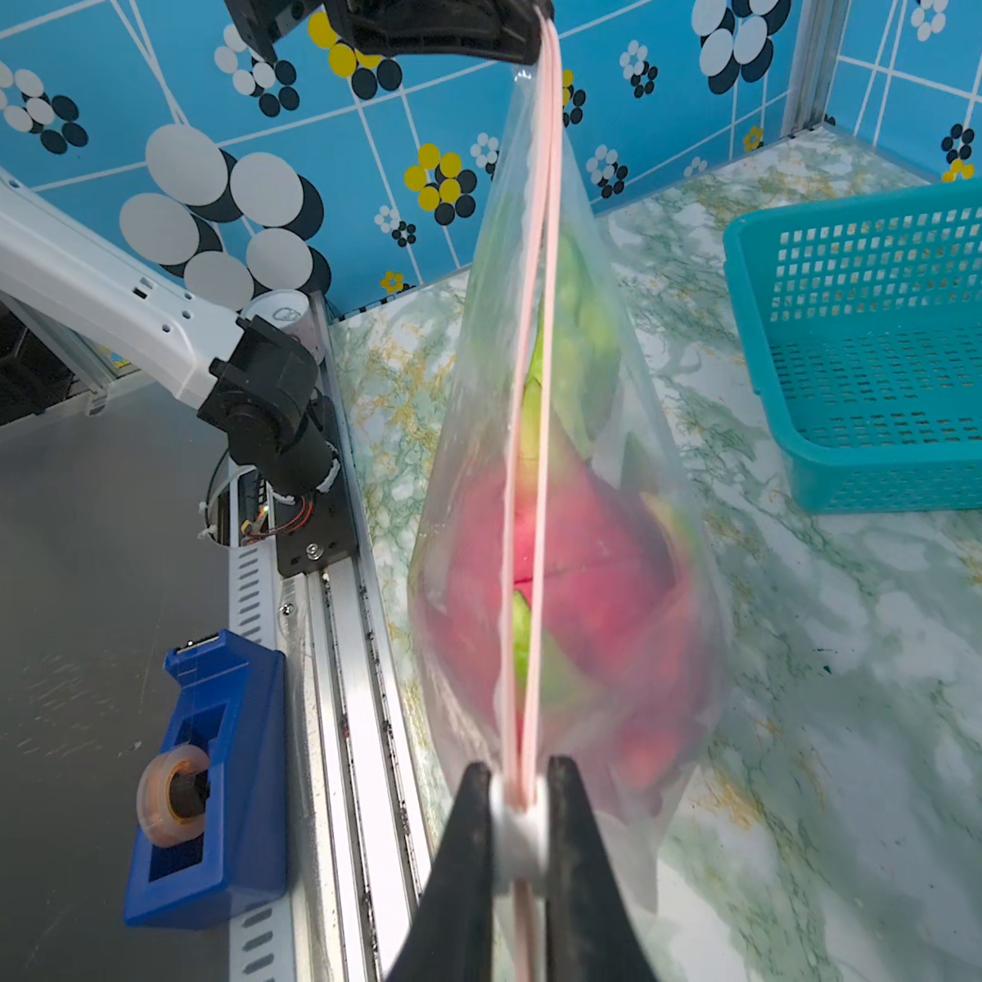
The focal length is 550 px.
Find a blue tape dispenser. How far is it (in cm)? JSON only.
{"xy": [217, 782], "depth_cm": 31.2}
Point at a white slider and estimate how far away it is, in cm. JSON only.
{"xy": [517, 829], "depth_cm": 8.1}
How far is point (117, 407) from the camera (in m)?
0.65
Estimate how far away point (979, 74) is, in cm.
56.3
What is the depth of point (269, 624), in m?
0.45
